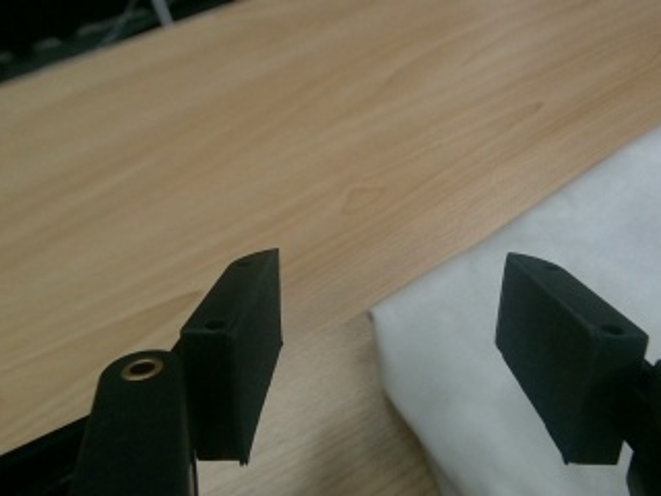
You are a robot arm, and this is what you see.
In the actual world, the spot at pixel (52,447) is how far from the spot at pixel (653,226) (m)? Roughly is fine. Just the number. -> 0.19
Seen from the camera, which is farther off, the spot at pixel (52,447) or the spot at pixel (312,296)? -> spot at pixel (312,296)
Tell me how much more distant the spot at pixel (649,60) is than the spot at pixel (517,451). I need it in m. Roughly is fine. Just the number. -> 0.10
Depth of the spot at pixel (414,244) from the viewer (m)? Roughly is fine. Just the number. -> 0.17
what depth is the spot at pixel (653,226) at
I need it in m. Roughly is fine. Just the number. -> 0.16
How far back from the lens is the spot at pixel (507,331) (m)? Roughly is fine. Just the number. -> 0.10
